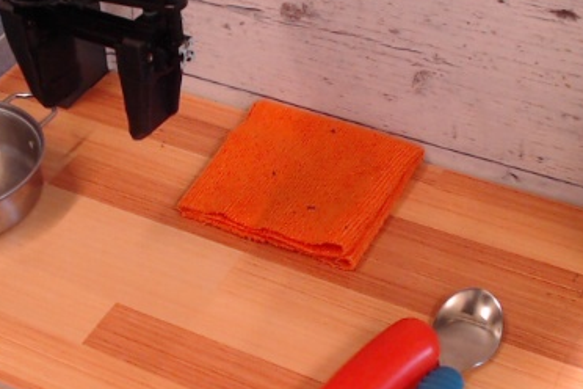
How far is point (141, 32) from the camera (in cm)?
38.5
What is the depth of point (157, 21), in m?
0.384
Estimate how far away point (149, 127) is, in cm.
41.2
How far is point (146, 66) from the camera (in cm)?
38.6
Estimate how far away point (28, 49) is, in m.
0.418
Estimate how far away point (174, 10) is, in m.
0.371
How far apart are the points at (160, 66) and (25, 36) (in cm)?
6.6
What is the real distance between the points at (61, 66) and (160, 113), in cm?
5.7
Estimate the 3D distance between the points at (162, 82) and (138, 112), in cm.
1.9
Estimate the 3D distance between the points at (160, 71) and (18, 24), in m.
0.069
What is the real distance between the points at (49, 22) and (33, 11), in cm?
0.8
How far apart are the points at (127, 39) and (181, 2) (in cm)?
2.8
